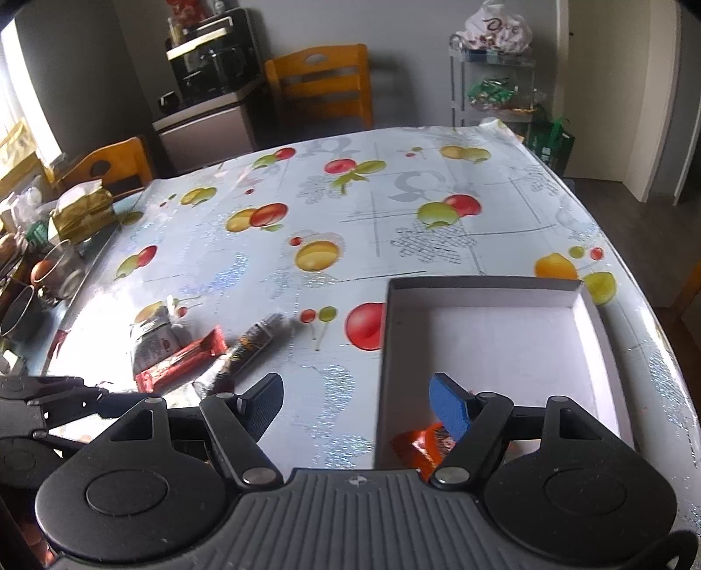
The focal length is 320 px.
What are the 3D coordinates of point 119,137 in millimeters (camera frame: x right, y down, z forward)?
(-1061, -726, 1021)

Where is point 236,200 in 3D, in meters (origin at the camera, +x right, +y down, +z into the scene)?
(-0.208, -0.171, 0.514)

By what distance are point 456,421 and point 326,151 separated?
22.93 inches

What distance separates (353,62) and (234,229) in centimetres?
104.9

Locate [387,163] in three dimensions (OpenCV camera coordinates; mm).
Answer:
(48, -230, 512)

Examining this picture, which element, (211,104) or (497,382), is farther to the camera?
(211,104)

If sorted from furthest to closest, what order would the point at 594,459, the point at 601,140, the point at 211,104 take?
the point at 601,140
the point at 211,104
the point at 594,459

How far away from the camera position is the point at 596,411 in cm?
21.0

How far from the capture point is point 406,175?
47.8 cm

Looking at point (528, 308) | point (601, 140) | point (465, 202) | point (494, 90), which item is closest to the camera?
point (528, 308)

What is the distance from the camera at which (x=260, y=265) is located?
0.393 m

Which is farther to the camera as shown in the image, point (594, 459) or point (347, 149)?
point (347, 149)

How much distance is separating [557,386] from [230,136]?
4.108ft

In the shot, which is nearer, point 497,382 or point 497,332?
point 497,382

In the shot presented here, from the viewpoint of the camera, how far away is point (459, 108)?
1.188 m

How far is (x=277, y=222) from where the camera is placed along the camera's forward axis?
0.447 meters

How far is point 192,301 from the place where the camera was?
37.3 cm

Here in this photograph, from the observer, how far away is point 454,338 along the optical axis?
0.922ft

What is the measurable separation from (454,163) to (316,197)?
233 mm

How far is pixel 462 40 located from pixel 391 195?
1011mm

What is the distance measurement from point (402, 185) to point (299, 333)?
0.904 ft

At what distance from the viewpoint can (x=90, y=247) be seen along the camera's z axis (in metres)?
0.529

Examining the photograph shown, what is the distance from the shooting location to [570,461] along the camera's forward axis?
5.3 centimetres
